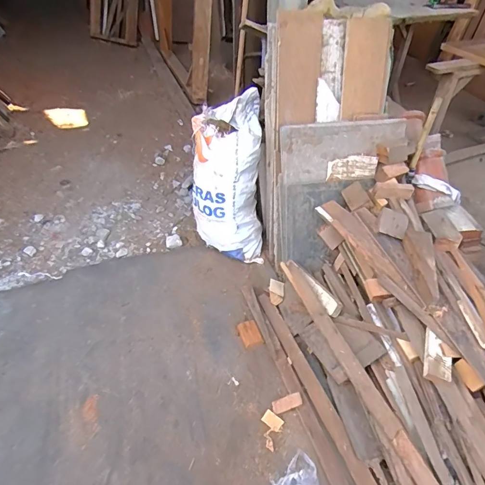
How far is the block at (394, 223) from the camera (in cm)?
146.9
